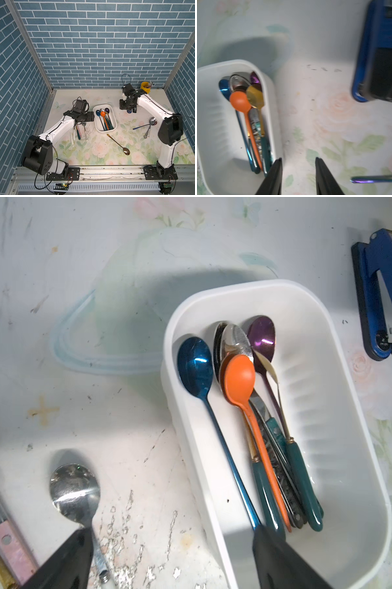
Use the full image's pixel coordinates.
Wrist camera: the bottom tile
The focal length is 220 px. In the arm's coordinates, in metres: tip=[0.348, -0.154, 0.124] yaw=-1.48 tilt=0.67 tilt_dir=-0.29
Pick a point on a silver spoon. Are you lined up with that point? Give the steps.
Silver spoon: pixel (75, 489)
Going straight down, the gripper lands at: (139, 480)
Gap right in the picture: about -0.052 m
Gap up in the picture: about 0.000 m
Picture right, in the arm's axes = (cos(yaw), sin(yaw)) = (cos(-1.48), sin(-1.48)) = (0.091, -0.996)
Picture up, in the arm's axes = (-sin(yaw), cos(yaw)) = (0.996, 0.091)
Move = gap right * picture right + gap up * picture up = -0.052 * (0.091, -0.996) + 0.000 * (0.996, 0.091) = (-0.005, 0.052) m
Goal = tip + move = (0.348, -0.154) + (-0.005, 0.052) = (0.343, -0.102) m
Distance to move = sqrt((-0.005)^2 + 0.052^2) = 0.052 m
Lined up (within 0.02 m)? 0.052 >= 0.02, so no
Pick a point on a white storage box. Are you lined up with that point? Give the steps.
White storage box: pixel (341, 386)
Going straight down, the gripper lands at: (139, 480)
Gap right in the picture: about 0.174 m
Gap up in the picture: about 0.078 m
Picture right, in the arm's axes = (cos(yaw), sin(yaw)) = (cos(-1.48), sin(-1.48)) = (0.091, -0.996)
Picture up, in the arm's axes = (-sin(yaw), cos(yaw)) = (0.996, 0.091)
Move = gap right * picture right + gap up * picture up = 0.174 * (0.091, -0.996) + 0.078 * (0.996, 0.091) = (0.094, -0.166) m
Goal = tip + move = (0.348, -0.154) + (0.094, -0.166) = (0.442, -0.320) m
Distance to move = sqrt(0.094^2 + (-0.166)^2) = 0.191 m
Lined up (within 0.02 m)? 0.191 >= 0.02, so no
